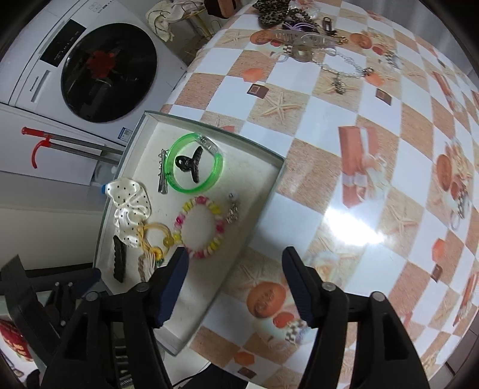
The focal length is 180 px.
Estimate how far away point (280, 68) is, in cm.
19.9
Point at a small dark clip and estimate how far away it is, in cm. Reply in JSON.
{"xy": [187, 164], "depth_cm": 20.6}
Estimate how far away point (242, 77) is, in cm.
21.5
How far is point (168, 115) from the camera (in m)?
0.205
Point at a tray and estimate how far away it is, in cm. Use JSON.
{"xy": [251, 168], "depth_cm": 20.1}
